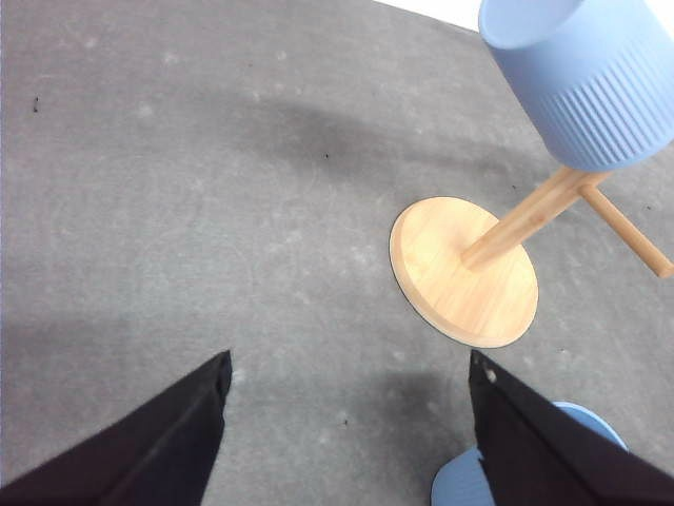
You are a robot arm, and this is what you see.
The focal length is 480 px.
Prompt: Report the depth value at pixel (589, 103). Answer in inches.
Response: 9.4

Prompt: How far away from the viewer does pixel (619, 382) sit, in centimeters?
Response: 45.3

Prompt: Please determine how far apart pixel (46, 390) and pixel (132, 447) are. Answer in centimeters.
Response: 24.1

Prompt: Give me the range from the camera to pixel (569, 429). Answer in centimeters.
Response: 8.9

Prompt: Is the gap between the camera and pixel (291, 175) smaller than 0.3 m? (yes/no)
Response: No.

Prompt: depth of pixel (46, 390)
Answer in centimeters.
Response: 27.5

